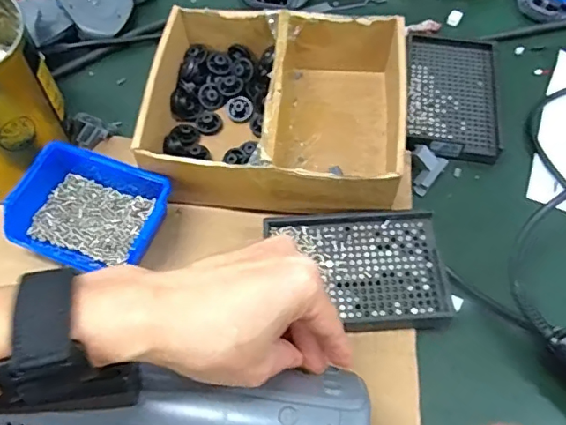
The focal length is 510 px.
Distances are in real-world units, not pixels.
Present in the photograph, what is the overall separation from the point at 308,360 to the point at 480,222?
21.6cm

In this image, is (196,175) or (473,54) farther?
(473,54)

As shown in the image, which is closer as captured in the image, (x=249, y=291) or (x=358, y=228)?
(x=249, y=291)

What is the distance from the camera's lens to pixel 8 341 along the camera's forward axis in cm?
20.0

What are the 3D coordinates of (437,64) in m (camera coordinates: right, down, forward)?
(0.152, -0.145, 0.499)

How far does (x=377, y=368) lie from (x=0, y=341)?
251mm

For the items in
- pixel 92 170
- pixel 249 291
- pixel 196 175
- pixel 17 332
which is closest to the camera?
pixel 17 332

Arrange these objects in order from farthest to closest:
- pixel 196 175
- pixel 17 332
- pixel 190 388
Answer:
1. pixel 196 175
2. pixel 190 388
3. pixel 17 332

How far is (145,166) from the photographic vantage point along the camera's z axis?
1.268ft

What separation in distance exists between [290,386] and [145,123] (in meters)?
0.22

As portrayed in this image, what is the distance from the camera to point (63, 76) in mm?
495

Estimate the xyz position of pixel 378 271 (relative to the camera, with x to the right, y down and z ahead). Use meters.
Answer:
(0.073, 0.045, 0.388)

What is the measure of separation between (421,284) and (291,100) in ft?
0.68

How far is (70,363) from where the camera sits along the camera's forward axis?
21.2cm

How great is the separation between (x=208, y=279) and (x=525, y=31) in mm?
471

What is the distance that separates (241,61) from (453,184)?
22.4 centimetres

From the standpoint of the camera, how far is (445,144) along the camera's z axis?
45.2 centimetres

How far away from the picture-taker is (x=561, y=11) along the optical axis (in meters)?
0.54

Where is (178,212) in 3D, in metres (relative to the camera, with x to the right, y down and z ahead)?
(-0.088, 0.000, 0.427)

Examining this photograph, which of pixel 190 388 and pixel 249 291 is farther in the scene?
pixel 190 388

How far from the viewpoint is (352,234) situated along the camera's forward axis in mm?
402

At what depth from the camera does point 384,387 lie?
358mm

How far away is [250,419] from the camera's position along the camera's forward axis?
280 millimetres
